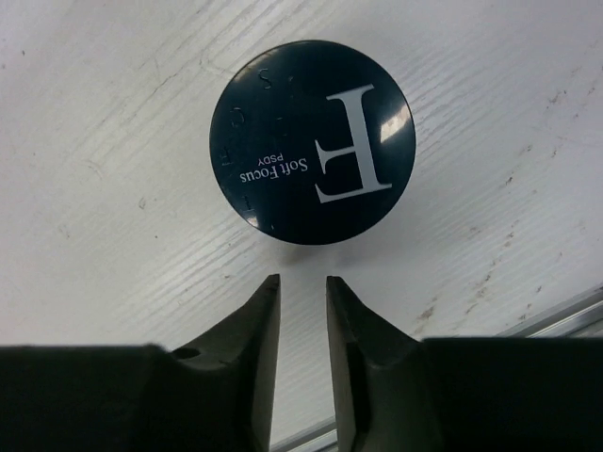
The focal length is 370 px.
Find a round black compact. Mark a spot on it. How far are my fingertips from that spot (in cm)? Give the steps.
Where the fingertips would meet: pixel (301, 286), depth ≈ 14.9 cm
Round black compact: pixel (313, 141), depth ≈ 11.5 cm
Forward = object depth - fingertip depth = 11.5 - 14.9 = -3.4 cm
Right of the fingertips ≈ 0.4 cm
Down from the fingertips ≈ -5.0 cm
Straight-line distance = √(forward² + right² + down²) = √((-3.4)² + 0.4² + (-5.0)²) = 6.1 cm
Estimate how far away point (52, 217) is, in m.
0.15
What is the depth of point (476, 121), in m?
0.13
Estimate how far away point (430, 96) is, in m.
0.13
